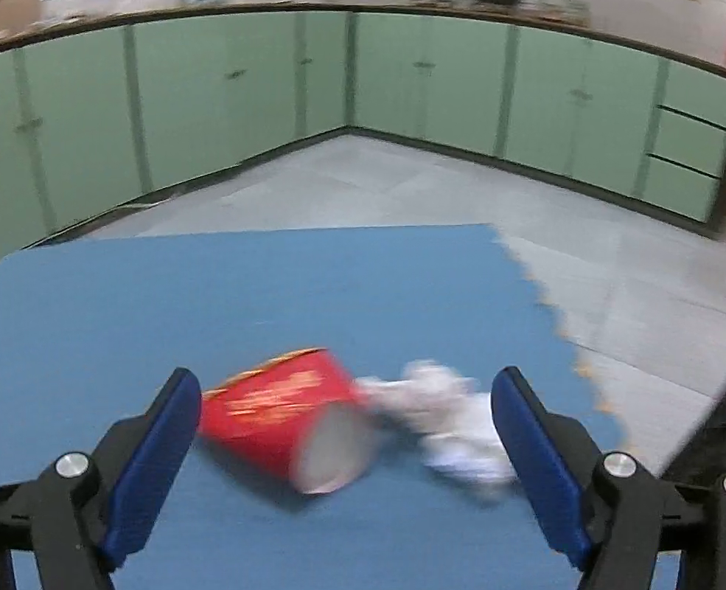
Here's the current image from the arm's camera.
| Euclidean the surface at column 678, row 440–the surface at column 679, row 355 | 32.7 cm. |
| deeper of the surface at column 299, row 62 and the surface at column 268, row 587 | The surface at column 299, row 62. |
| viewer distance to the surface at column 678, row 440 | 82.0 cm. |
